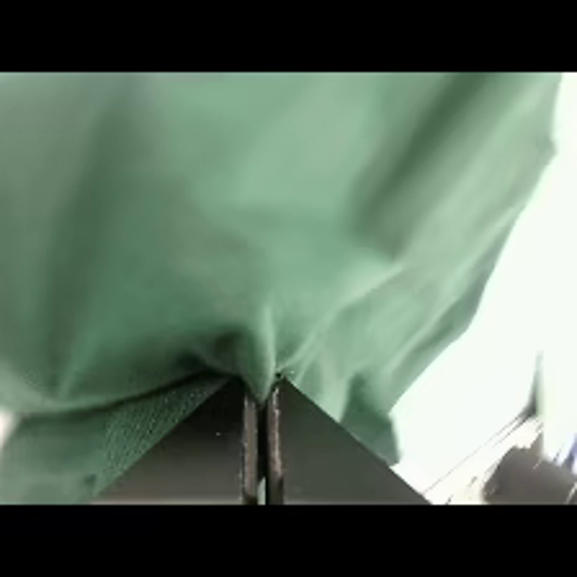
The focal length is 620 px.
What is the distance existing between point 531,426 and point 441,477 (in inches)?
8.29

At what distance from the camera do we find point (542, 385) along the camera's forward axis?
2.162 feet

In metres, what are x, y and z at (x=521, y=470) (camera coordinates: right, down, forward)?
(0.260, 0.177, 0.638)

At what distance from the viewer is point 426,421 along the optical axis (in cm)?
47.7

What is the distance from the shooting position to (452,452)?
538 millimetres

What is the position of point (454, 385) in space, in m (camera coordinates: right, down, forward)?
(0.149, 0.070, 0.498)

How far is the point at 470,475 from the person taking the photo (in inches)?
22.99

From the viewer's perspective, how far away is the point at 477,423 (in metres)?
0.565

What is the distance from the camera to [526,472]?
2.076 feet

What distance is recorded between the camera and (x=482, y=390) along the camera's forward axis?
549mm

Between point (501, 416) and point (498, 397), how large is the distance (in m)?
0.031

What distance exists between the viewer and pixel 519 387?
61.9cm

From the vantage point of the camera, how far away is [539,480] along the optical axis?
24.51 inches

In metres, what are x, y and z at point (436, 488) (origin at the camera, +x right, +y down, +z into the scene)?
(0.144, 0.163, 0.531)
